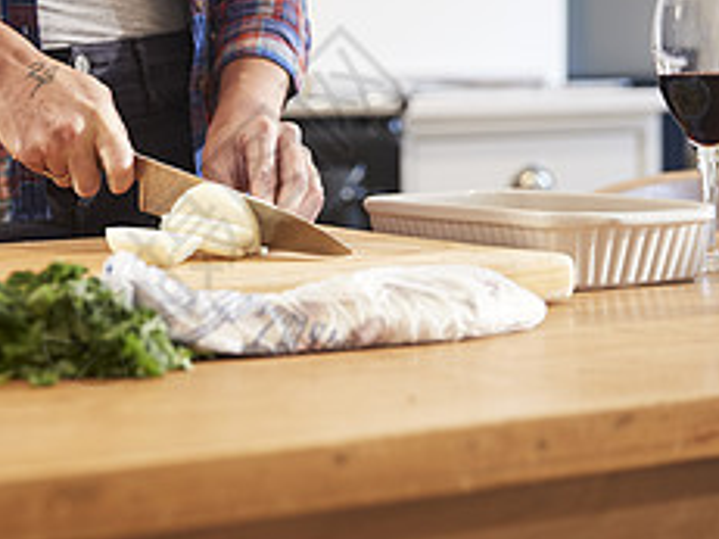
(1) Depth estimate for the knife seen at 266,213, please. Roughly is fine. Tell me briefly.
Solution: 1.9 m or so.
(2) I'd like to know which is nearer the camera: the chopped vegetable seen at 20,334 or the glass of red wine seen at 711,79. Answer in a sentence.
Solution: The chopped vegetable sits closer.
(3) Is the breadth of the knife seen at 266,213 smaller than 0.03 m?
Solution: no
